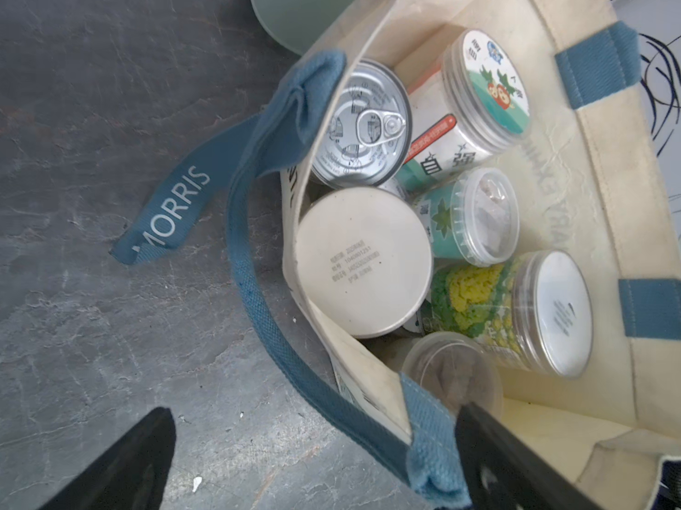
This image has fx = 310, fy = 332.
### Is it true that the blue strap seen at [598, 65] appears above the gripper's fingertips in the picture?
Yes.

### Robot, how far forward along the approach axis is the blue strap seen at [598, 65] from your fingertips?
7 inches along the approach axis.

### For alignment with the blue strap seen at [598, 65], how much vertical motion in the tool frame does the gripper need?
Should be 4 inches up.

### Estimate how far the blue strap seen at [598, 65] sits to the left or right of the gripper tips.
Should be 7 inches to the right.

